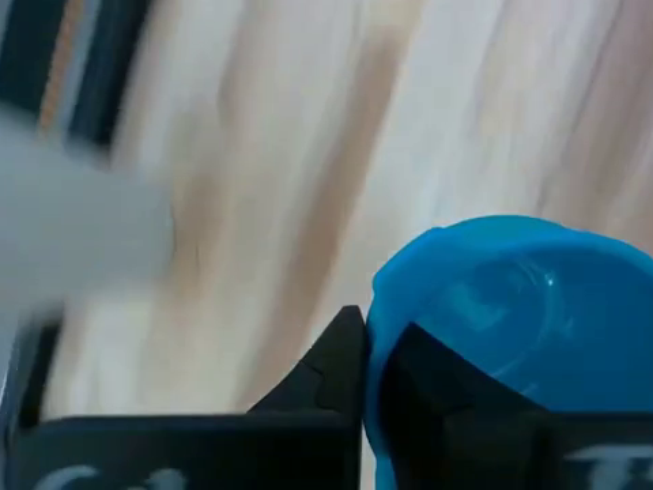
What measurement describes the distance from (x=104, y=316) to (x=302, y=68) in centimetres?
25.1

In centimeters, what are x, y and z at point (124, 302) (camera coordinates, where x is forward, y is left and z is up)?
(34.9, 16.1, -4.6)

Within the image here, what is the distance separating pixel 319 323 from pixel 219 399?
95 millimetres

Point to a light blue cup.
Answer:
[540, 327]

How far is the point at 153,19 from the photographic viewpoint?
34.8 cm

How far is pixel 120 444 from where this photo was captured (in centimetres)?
3.5

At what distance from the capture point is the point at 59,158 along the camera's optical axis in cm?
24.6

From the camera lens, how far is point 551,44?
0.222 m

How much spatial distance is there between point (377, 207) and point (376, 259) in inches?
1.19

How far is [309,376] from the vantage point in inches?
2.71

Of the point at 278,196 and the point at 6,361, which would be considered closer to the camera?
the point at 278,196

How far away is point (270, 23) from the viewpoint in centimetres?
29.9

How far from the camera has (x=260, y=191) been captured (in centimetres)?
29.5

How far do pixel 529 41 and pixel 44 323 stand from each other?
0.415m

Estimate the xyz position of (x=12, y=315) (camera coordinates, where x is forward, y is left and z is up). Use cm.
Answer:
(23.9, 17.2, -3.9)

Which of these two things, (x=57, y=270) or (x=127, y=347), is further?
(x=127, y=347)

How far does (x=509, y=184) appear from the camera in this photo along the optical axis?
22.7 centimetres

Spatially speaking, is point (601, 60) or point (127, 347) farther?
point (127, 347)
